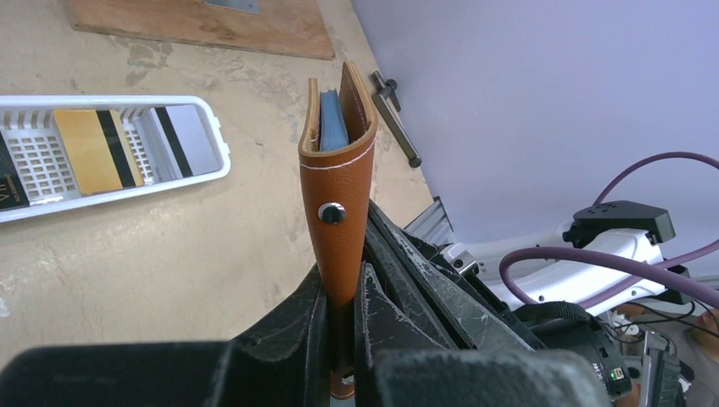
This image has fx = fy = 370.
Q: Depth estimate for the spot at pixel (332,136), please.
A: 9.7 cm from the camera.
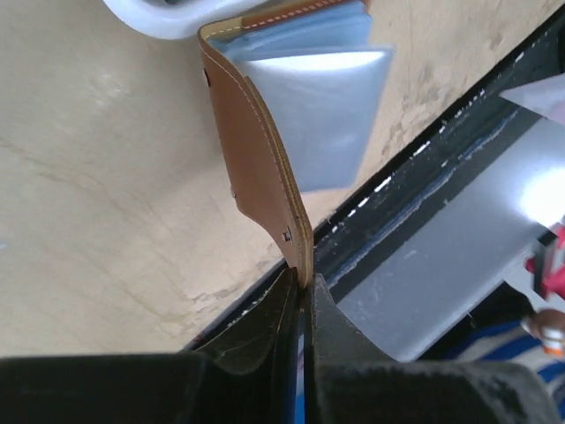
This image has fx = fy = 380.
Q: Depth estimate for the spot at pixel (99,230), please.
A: 22.2 cm from the camera.
